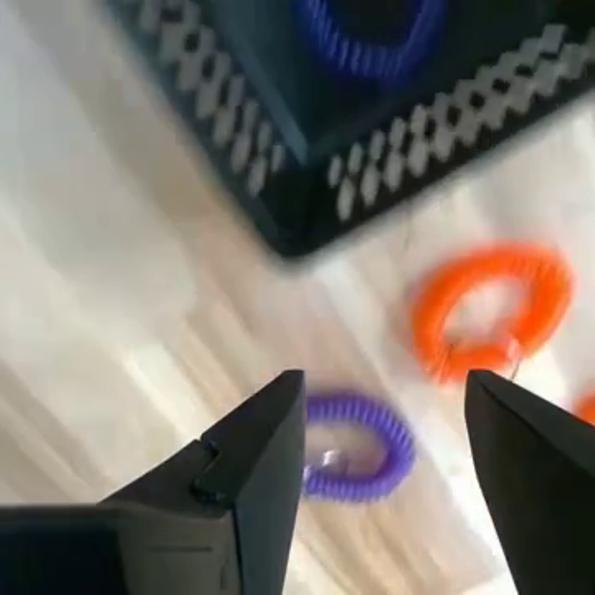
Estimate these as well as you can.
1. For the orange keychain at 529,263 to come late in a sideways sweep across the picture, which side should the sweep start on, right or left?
left
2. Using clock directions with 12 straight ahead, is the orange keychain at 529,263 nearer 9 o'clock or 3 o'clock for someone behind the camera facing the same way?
3 o'clock
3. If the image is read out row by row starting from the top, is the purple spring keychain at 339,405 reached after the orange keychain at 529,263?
yes
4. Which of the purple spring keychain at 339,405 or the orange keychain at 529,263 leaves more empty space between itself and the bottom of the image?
the orange keychain
